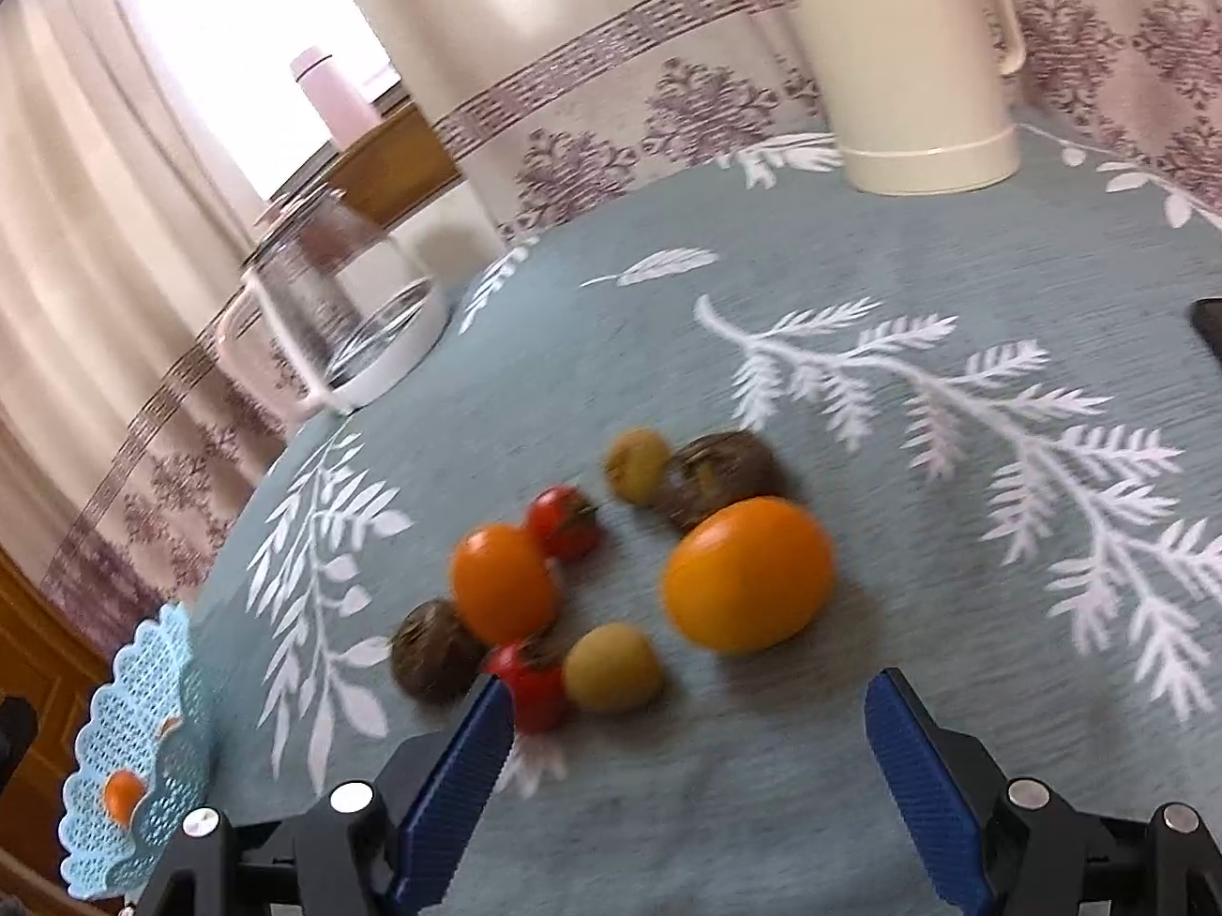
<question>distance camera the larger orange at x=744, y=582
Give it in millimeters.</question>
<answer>137</answer>
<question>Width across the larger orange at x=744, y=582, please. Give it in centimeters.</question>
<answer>4.5</answer>
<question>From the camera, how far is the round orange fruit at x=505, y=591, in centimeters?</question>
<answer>17.6</answer>
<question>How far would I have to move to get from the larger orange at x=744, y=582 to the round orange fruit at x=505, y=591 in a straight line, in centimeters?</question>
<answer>8.1</answer>
